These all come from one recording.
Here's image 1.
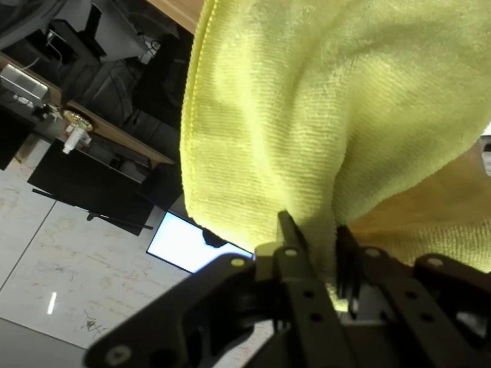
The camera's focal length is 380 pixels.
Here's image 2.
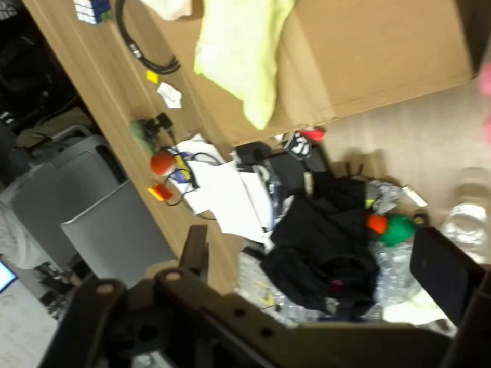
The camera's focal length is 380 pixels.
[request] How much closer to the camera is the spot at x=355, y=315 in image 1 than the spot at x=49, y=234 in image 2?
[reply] 1.35 m.
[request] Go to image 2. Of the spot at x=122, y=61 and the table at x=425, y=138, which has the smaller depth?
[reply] The table at x=425, y=138.
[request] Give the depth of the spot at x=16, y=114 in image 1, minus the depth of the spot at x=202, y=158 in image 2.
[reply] 1.47 m.
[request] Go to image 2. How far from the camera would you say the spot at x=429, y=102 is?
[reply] Approximately 0.69 m.
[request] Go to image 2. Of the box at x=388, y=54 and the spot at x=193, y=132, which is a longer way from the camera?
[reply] The spot at x=193, y=132.
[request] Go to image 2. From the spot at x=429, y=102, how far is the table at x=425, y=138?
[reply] Approximately 0.07 m.
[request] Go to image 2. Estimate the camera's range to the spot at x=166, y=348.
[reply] Approximately 0.11 m.
